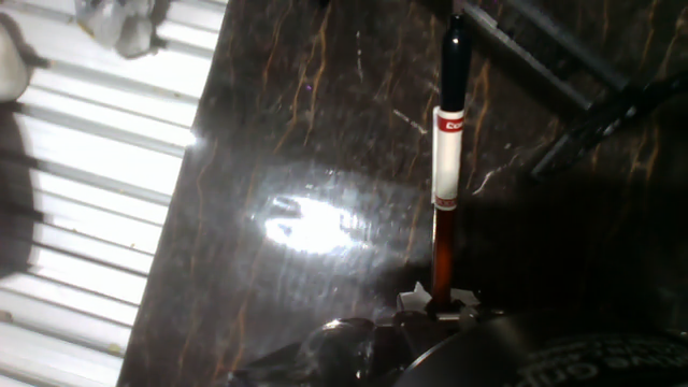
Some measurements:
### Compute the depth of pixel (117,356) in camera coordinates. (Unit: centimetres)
Depth: 42.7 centimetres.

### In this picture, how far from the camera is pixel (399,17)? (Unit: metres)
It's roughly 0.430 metres from the lens.

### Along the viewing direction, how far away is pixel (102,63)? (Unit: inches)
17.4 inches or so.

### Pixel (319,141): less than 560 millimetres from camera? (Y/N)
Y

